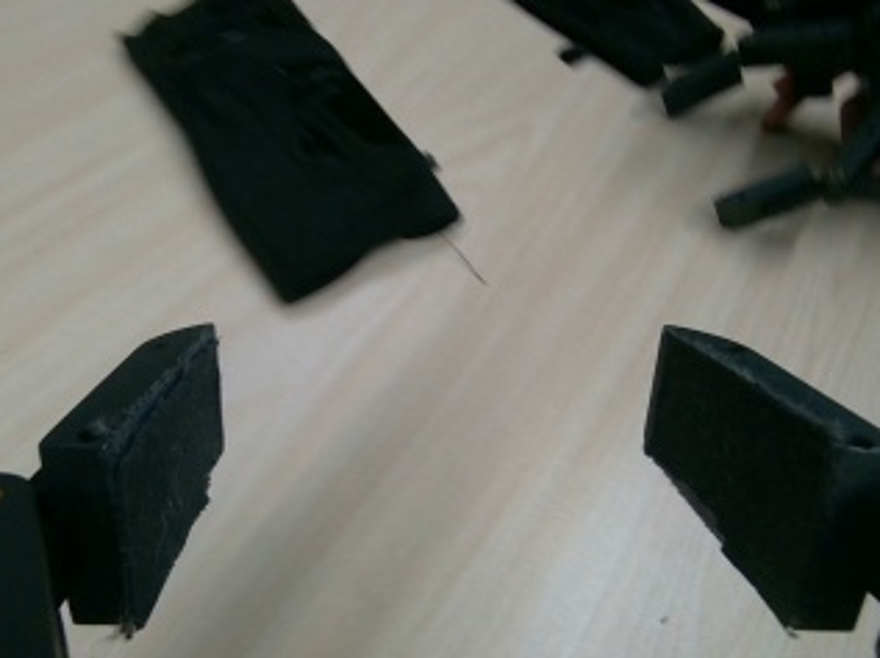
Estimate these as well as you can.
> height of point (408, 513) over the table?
Roughly 0 centimetres
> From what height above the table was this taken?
Roughly 20 centimetres
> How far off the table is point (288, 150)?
Roughly 2 centimetres
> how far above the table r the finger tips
Roughly 11 centimetres
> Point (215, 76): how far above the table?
Roughly 2 centimetres
